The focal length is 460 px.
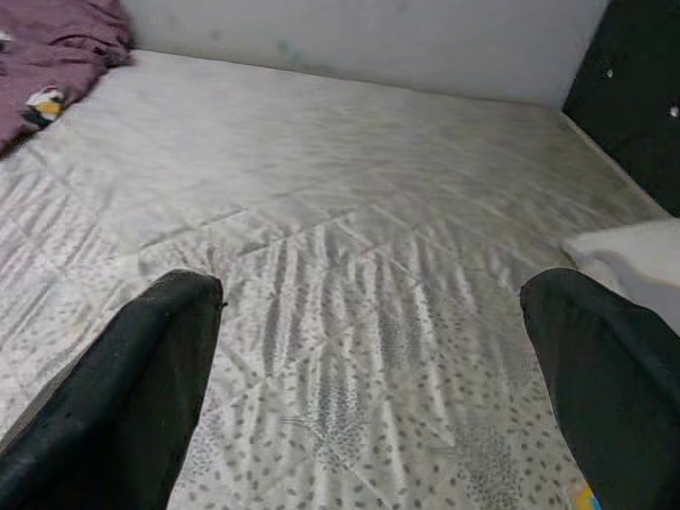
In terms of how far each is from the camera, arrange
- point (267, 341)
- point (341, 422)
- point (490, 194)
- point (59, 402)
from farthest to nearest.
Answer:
point (490, 194)
point (267, 341)
point (341, 422)
point (59, 402)

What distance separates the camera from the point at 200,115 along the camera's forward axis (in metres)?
1.014

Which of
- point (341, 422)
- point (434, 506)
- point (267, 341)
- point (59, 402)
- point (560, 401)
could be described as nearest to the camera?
point (59, 402)

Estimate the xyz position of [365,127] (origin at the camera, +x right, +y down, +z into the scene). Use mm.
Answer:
(61, -299, 1092)

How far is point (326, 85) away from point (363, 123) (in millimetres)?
246

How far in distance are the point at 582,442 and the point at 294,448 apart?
0.414m

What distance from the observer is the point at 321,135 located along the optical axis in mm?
1023

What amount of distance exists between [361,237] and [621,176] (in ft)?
2.363

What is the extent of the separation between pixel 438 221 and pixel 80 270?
0.561 meters

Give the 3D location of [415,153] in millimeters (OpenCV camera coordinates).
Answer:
(167, -222, 1020)

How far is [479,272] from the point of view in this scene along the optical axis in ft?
2.376

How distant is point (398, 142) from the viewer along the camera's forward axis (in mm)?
1055

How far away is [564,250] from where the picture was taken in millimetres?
794

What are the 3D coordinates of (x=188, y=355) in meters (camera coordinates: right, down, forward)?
(-0.027, 0.018, 0.083)

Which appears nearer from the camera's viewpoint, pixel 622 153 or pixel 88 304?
pixel 88 304

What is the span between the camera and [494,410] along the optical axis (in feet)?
1.726

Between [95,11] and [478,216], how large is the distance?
107.3cm

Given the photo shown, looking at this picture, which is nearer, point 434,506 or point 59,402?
point 59,402

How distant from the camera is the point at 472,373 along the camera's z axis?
1.842 ft

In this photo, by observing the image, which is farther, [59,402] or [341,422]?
[341,422]

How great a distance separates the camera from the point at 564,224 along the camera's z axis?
0.877 m

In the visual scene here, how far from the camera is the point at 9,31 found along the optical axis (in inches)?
41.91

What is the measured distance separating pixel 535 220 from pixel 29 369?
815 mm
